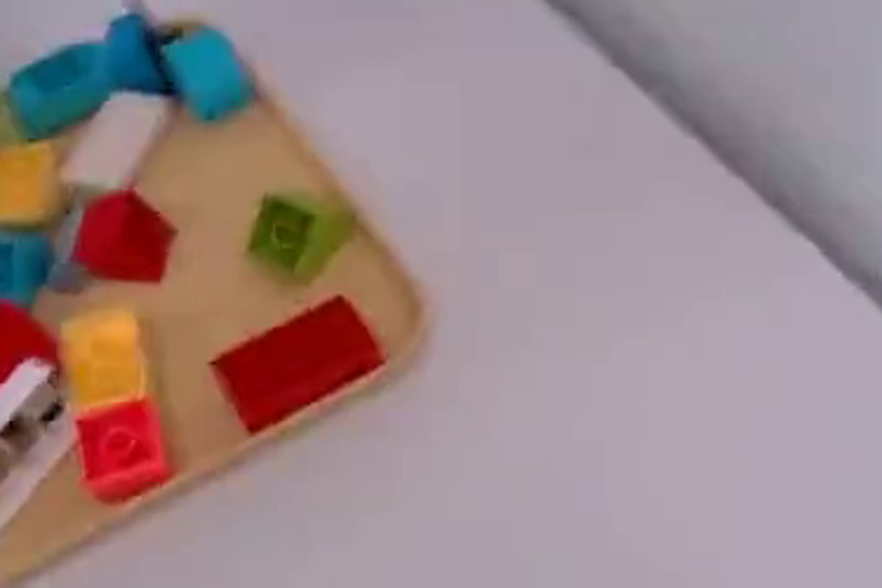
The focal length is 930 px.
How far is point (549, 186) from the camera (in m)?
0.45
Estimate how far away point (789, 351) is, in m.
0.39
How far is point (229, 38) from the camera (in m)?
0.53
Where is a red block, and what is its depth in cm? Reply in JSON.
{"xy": [283, 370], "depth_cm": 38.0}
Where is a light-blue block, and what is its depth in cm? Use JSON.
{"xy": [205, 69], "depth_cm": 47.2}
